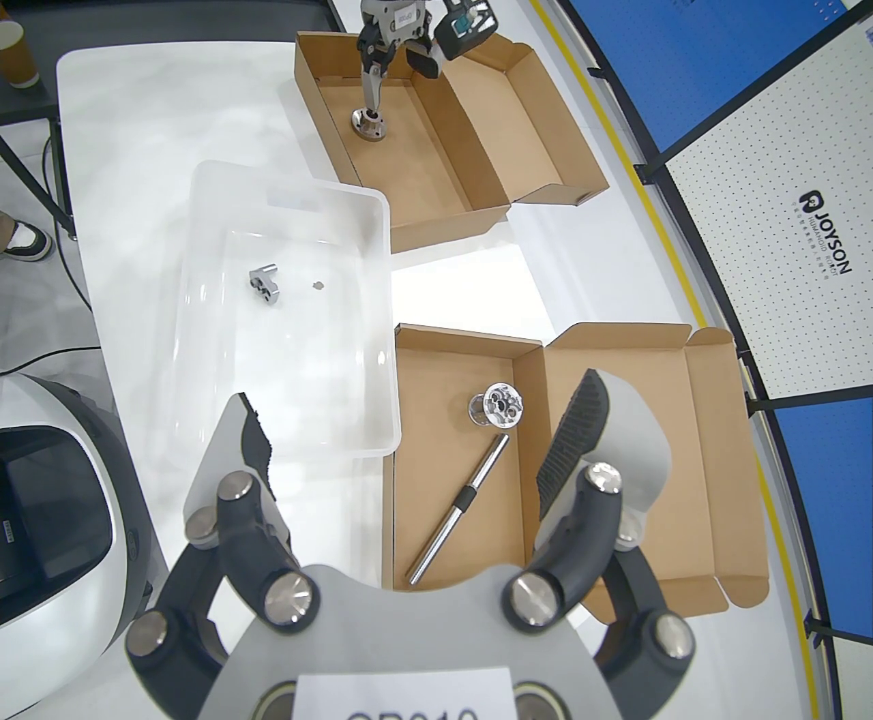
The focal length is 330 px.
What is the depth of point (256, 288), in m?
0.392
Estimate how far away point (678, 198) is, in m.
1.713
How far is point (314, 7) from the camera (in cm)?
60.3
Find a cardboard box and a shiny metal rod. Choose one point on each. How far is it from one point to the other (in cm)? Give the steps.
Cardboard box: at (704, 546), depth ~ 38.6 cm
Shiny metal rod: at (468, 493), depth ~ 41.8 cm
Gap in the image plane ~ 30.5 cm
Depth gap = 41.8 - 38.6 = 3.2 cm
Total distance = sqrt(gap in the image plane**2 + depth gap**2) = sqrt(30.5**2 + 3.2**2) = 30.7 cm
